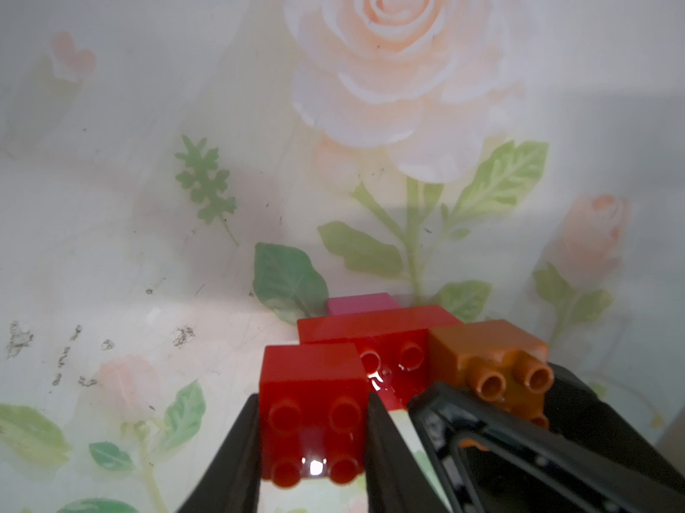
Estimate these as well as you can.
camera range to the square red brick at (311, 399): 8.0 centimetres
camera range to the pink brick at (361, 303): 14.2 centimetres
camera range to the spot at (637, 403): 20.0 centimetres
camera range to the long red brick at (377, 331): 11.4 centimetres
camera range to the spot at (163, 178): 11.8 centimetres
